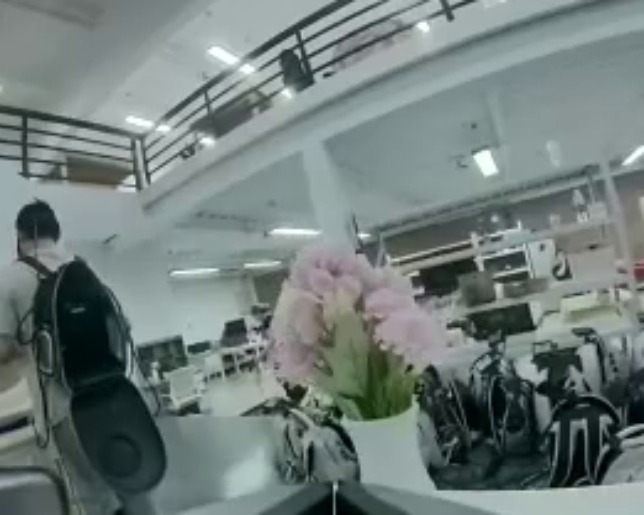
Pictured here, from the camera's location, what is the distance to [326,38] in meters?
3.36

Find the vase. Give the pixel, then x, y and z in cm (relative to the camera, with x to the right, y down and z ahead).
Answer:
[393,454], at (5.2, 14.6, 24.8)

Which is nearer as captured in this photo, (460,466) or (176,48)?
(460,466)

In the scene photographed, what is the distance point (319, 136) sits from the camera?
3113 millimetres

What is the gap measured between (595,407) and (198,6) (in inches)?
209.25

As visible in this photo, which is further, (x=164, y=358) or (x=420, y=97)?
(x=164, y=358)

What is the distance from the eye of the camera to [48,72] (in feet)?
16.30

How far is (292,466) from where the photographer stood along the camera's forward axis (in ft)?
6.59

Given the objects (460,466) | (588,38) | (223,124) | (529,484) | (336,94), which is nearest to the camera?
(529,484)

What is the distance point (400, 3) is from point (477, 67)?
1.13 meters

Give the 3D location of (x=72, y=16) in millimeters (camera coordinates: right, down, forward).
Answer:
(-3424, -3387, 4215)

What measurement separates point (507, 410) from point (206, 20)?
20.469ft

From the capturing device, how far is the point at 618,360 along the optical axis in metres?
1.74

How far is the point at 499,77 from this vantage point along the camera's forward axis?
2.54 m

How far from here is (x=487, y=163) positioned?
415.5cm

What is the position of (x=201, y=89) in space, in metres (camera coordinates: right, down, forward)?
(-1.365, -1.907, 4.005)

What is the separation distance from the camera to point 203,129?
4.21 metres

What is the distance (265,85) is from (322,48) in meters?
0.76
